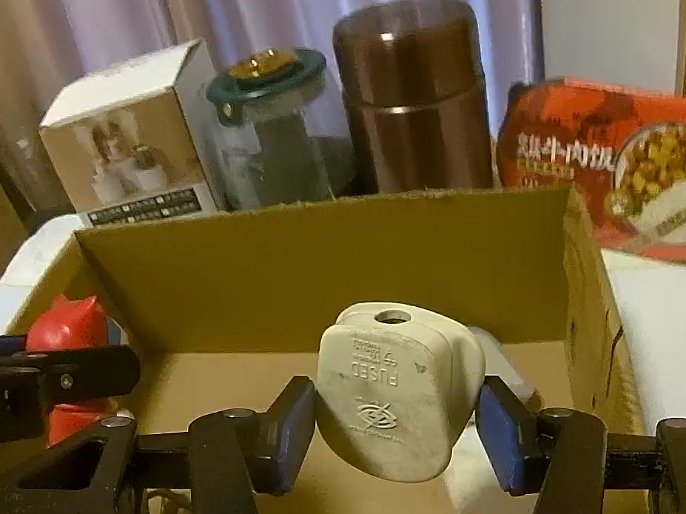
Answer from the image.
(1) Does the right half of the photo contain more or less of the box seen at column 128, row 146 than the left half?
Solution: less
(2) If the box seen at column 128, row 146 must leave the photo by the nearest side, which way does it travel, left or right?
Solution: left
